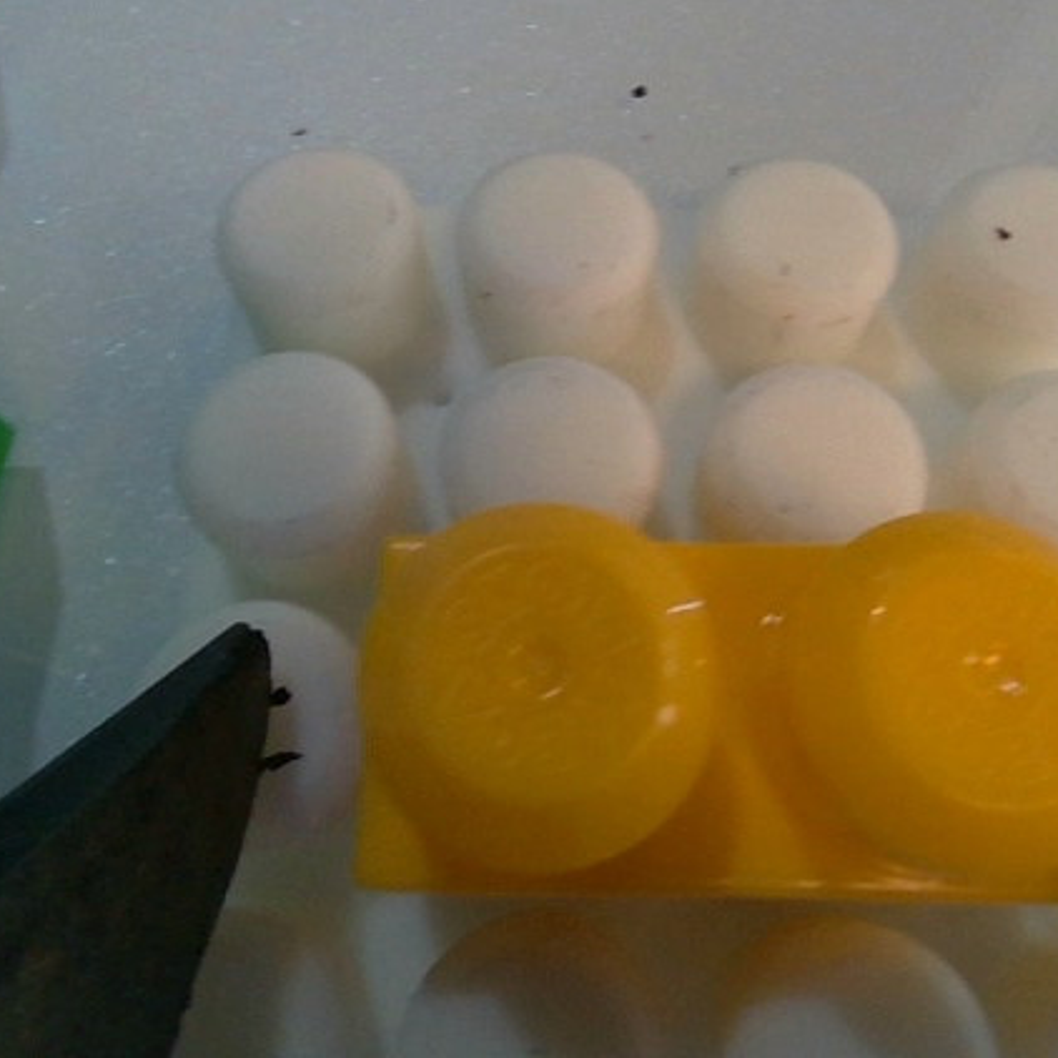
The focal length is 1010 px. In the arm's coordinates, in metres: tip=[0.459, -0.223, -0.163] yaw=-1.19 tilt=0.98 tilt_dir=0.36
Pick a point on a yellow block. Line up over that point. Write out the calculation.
Yellow block: pixel (743, 710)
Where the gripper would land: (651, 679)
Error right in the picture ≈ 0.005 m
Error up in the picture ≈ -0.006 m
Picture right, in the arm's axes = (cos(yaw), sin(yaw)) = (cos(-1.19), sin(-1.19)) = (0.372, -0.928)
Picture up, in the arm's axes = (-sin(yaw), cos(yaw)) = (0.928, 0.372)
Move = error right × picture right + error up × picture up = 0.005 × (0.372, -0.928) + (-0.006) × (0.928, 0.372) = (-0.004, -0.007) m
Target = tip + move = (0.459, -0.223) + (-0.004, -0.007) = (0.455, -0.230) m
Length of the move = √((-0.004)² + (-0.007)²) = 0.008 m
Lined up already (within 0.02 m)? 0.008 < 0.02, so yes
